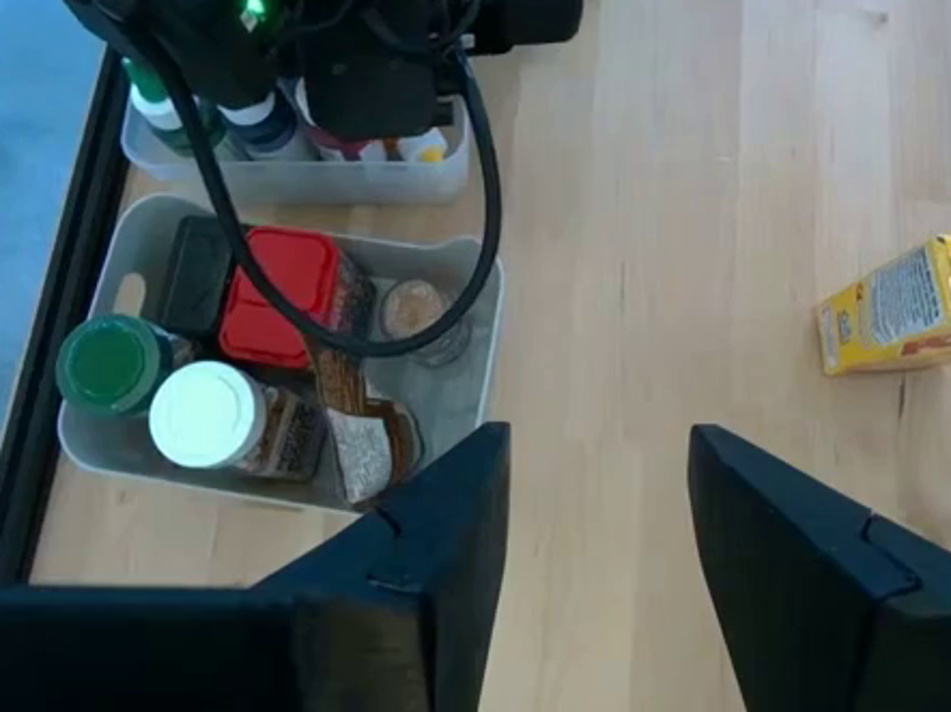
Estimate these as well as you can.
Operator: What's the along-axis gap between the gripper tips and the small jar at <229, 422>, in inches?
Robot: approximately 6.3 in
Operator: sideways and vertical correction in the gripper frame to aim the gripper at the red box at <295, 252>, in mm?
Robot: left: 124 mm, down: 22 mm
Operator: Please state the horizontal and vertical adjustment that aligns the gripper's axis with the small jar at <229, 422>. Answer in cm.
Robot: left: 13.7 cm, down: 7.8 cm
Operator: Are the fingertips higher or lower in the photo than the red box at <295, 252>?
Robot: lower
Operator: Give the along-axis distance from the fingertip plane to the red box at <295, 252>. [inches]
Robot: approximately 9.0 in
